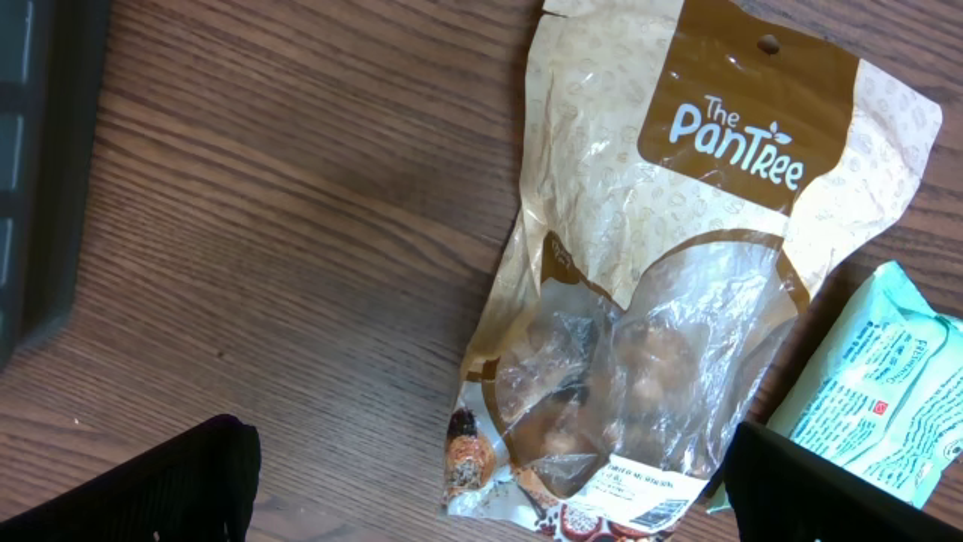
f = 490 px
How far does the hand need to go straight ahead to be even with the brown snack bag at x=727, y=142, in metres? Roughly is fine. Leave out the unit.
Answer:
0.09
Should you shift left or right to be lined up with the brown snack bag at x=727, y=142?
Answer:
right
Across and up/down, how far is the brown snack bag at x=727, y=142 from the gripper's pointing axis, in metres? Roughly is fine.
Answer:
right 0.08, up 0.04
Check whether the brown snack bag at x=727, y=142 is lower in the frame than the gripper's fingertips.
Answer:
no
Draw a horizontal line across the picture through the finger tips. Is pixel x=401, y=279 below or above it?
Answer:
above
